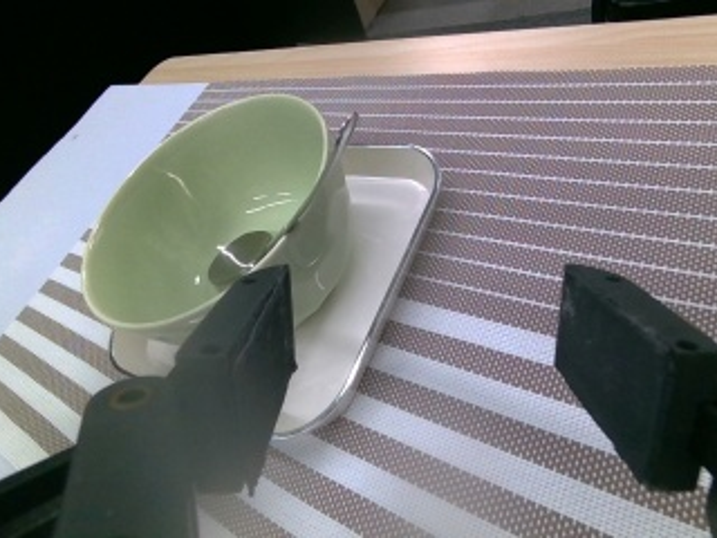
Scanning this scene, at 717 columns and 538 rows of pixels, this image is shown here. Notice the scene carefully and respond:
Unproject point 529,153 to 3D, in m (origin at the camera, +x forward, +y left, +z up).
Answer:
(0.230, -0.083, 0.056)

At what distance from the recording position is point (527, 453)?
15.9cm

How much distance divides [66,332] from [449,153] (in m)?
0.256

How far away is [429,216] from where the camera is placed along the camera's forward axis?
21.7cm

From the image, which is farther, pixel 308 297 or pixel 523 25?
pixel 523 25

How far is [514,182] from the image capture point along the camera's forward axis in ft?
0.736

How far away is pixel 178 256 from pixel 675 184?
0.229 metres

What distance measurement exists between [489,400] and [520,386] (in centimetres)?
1.2

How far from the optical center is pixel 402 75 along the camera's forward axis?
1.031 feet

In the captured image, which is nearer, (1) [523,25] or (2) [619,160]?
(2) [619,160]

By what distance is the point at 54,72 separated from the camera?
1.144 metres

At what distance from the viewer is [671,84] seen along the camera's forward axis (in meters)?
0.217

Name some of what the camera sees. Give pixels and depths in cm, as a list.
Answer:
- bowl [207,211]: 25.9 cm

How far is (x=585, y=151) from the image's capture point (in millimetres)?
217

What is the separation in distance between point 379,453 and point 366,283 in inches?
2.99

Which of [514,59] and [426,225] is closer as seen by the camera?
[426,225]

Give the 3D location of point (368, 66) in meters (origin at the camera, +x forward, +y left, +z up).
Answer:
(0.358, -0.008, 0.150)

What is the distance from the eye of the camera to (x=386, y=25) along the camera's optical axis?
1.685m
